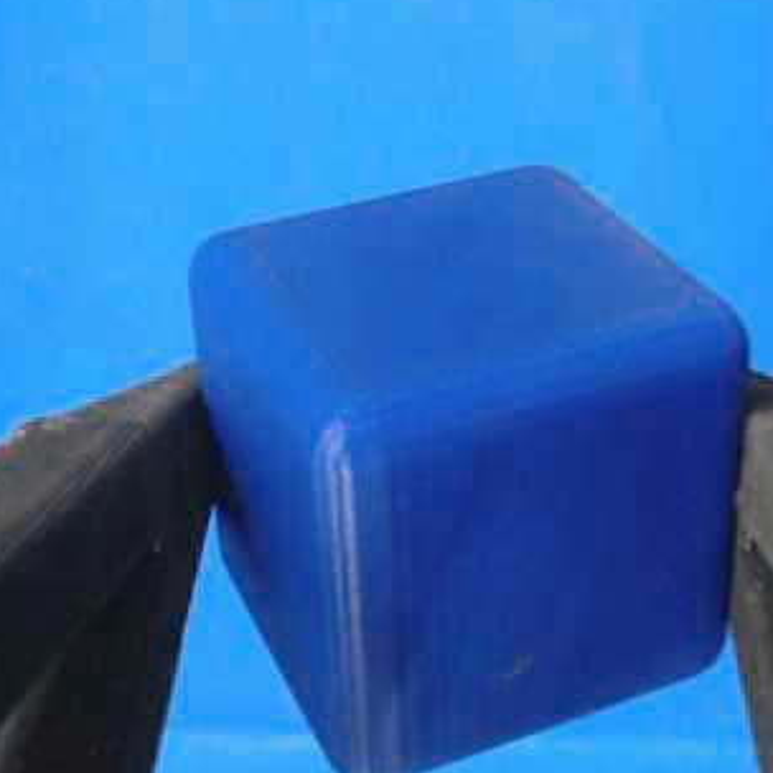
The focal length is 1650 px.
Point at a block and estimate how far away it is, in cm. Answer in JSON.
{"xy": [476, 395], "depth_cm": 12.7}
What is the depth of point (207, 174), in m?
0.433
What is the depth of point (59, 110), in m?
0.430
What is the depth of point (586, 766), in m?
0.400
